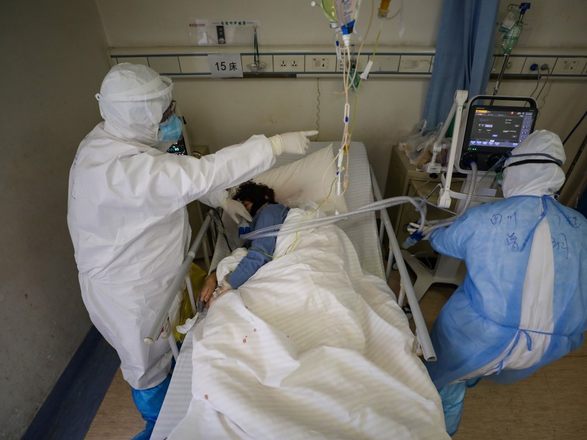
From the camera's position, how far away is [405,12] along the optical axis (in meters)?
2.09

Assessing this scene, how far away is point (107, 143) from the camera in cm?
122

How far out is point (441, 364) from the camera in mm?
1413

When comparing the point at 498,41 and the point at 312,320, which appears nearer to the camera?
the point at 312,320

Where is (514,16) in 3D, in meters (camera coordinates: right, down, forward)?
(1.41, -1.30, 2.00)

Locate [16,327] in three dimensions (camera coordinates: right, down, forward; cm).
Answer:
(-126, 49, 144)

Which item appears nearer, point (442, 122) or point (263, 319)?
point (263, 319)

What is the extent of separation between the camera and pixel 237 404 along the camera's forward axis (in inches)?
33.5

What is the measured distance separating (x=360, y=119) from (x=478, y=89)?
2.65 feet

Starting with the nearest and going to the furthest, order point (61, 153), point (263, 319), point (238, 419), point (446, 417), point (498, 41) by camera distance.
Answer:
1. point (238, 419)
2. point (263, 319)
3. point (446, 417)
4. point (61, 153)
5. point (498, 41)

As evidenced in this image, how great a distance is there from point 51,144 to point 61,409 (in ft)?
4.51

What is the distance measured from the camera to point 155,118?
126 cm

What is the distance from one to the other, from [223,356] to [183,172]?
662mm

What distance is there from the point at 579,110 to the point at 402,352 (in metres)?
2.58

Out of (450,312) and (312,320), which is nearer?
(312,320)

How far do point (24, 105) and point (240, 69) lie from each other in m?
1.26

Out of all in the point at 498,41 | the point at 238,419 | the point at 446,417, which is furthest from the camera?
the point at 498,41

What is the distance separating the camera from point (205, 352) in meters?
0.99

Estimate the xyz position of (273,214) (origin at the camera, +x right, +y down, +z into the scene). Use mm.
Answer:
(-100, -29, 1621)

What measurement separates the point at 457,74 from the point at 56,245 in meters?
2.67

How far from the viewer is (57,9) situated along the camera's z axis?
175cm

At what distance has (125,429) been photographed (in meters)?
1.55

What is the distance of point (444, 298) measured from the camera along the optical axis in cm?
225
